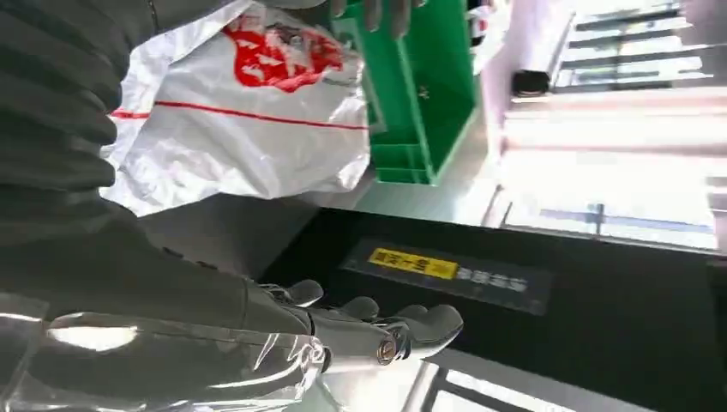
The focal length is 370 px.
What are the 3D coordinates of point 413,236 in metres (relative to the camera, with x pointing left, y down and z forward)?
(-0.057, 0.032, 0.430)

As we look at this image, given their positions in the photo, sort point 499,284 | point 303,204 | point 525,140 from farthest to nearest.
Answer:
point 525,140 > point 303,204 > point 499,284

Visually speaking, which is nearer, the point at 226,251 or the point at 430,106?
the point at 226,251

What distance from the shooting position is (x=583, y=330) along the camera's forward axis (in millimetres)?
295

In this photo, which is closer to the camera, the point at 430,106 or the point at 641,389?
the point at 641,389

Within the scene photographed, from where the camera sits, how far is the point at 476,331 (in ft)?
1.07

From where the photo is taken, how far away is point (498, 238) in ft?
1.28

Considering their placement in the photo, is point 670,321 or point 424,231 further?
point 424,231

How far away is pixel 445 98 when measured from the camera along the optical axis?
809 mm

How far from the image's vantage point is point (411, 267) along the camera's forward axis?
399mm

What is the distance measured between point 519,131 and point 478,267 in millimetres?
3959

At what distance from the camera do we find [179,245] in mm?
364

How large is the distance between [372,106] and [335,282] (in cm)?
32.1

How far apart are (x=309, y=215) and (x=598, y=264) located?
344mm

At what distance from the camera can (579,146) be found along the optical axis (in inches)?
137.82

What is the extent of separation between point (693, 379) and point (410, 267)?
0.24 meters

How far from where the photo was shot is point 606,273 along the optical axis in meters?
0.33

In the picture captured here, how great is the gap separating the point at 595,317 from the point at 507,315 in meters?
0.07

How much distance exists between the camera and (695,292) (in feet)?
0.96

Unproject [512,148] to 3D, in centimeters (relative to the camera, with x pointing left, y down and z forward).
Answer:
(-161.4, -66.0, 403.3)

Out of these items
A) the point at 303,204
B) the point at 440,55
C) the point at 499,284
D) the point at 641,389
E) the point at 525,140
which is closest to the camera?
the point at 641,389

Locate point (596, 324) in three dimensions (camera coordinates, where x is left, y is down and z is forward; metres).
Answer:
(-0.187, 0.093, 0.297)

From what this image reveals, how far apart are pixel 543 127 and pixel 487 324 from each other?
3883 mm
